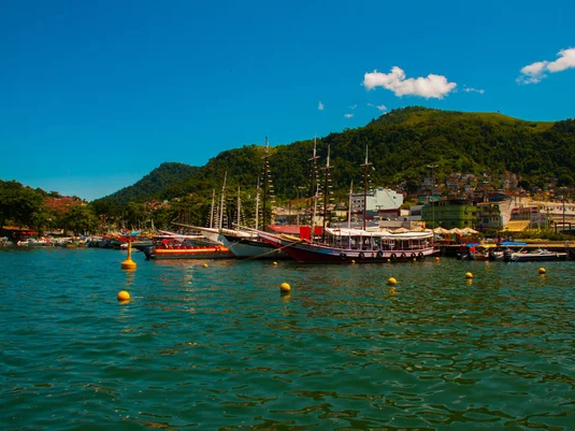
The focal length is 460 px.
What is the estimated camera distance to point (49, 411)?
9.50 meters

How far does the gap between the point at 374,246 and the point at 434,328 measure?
41.9 m

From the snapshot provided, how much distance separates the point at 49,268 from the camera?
156 ft

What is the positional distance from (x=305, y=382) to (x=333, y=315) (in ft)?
29.1

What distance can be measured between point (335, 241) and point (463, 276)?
20667 mm

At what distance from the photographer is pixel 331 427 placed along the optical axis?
340 inches

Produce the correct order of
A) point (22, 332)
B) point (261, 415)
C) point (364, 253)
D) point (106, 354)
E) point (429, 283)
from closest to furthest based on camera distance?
point (261, 415), point (106, 354), point (22, 332), point (429, 283), point (364, 253)

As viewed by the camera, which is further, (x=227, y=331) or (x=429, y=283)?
(x=429, y=283)

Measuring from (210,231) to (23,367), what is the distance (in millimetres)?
55381

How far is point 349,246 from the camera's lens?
5697 centimetres

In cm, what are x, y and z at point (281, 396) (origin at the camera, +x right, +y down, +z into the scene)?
(-14, 400, 1027)

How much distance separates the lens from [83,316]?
19.9 m

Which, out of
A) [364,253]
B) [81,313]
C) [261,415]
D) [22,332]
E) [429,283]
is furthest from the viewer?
[364,253]

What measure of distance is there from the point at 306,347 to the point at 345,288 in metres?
15.7

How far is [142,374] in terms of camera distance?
38.8ft

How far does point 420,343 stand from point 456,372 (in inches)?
120

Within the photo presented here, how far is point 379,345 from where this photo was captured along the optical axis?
14.8m

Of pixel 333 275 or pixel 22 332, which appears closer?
pixel 22 332

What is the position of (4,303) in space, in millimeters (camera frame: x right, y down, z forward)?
(-13966, 4367, 23335)

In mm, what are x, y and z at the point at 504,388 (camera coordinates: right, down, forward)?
(5157, 4114, 10887)

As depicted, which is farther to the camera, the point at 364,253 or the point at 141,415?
the point at 364,253

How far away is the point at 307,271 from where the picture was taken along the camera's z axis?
4315 centimetres

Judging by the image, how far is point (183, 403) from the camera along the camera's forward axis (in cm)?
987
